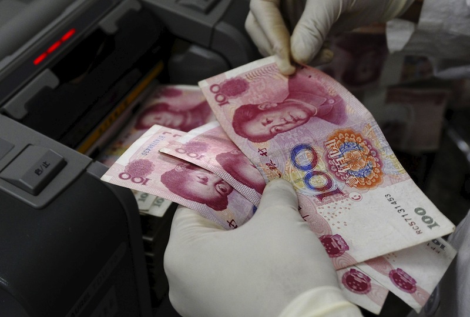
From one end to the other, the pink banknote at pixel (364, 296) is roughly 16.5 centimetres.
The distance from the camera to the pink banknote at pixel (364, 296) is 36.2 centimetres.
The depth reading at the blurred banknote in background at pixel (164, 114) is 50.6 centimetres.
